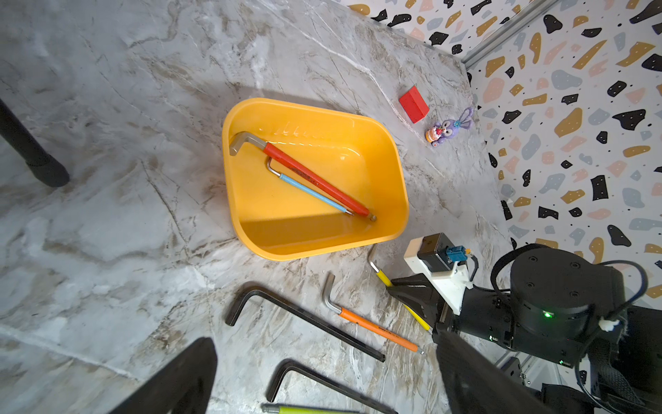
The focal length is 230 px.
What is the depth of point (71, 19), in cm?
22.7
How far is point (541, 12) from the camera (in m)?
0.568
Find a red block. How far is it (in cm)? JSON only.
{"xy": [412, 102], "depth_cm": 46.2}
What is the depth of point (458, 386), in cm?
8.1
